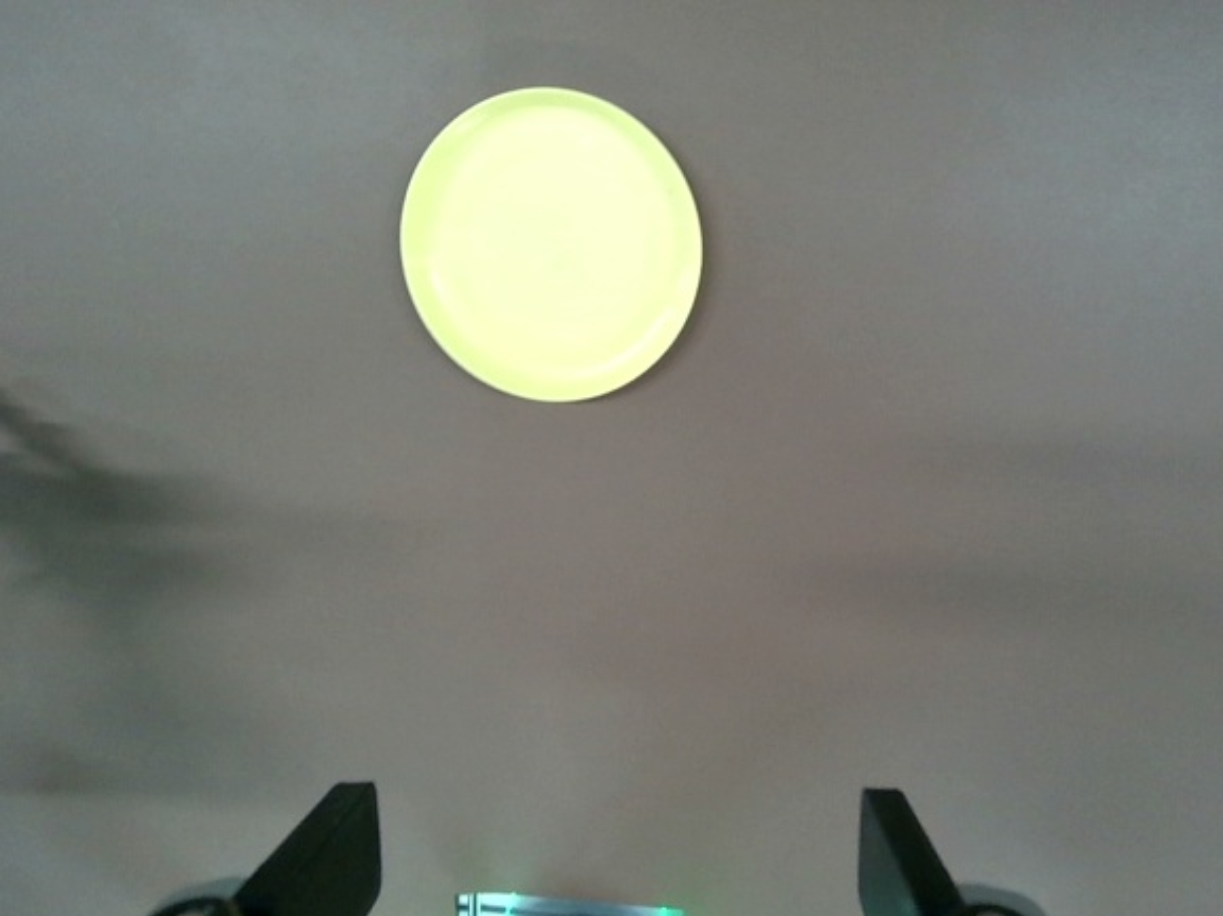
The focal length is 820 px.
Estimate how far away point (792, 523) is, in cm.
57.3
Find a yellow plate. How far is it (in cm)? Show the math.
Location: (546, 223)
Edges: (551, 89), (551, 400)
Span in pixels = 400 - 89 = 311 px
True span ≈ 18.5 cm
Depth = focal length × true span / span in pixels = 820 × 18.5 / 311 = 48.8 cm
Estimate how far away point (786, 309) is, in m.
0.53
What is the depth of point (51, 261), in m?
0.52
